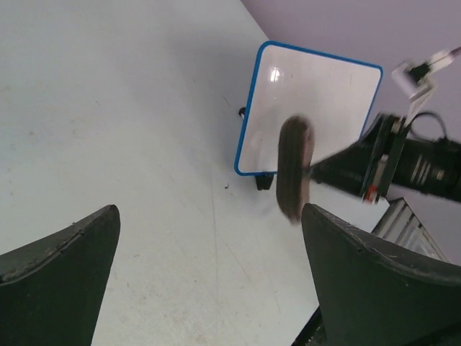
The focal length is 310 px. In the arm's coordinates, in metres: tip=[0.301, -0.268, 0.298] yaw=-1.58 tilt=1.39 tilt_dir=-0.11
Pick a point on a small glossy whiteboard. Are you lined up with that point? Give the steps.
Small glossy whiteboard: at (318, 84)
Going straight down, the gripper lands at: (107, 287)
Error right in the picture ≈ 0.270 m
Error up in the picture ≈ 0.318 m
Picture right, in the arm's axes = (cos(yaw), sin(yaw)) = (cos(-1.58), sin(-1.58)) = (-0.009, -1.000)
Picture up, in the arm's axes = (-sin(yaw), cos(yaw)) = (1.000, -0.009)
Move = error right · picture right + error up · picture up = 0.270 · (-0.009, -1.000) + 0.318 · (1.000, -0.009) = (0.316, -0.273) m
New position = tip + move = (0.301, -0.268) + (0.316, -0.273) = (0.617, -0.541) m
Distance to move = √(0.316² + (-0.273)²) = 0.418 m
Lined up (within 0.02 m)? 0.418 ≥ 0.02, so no
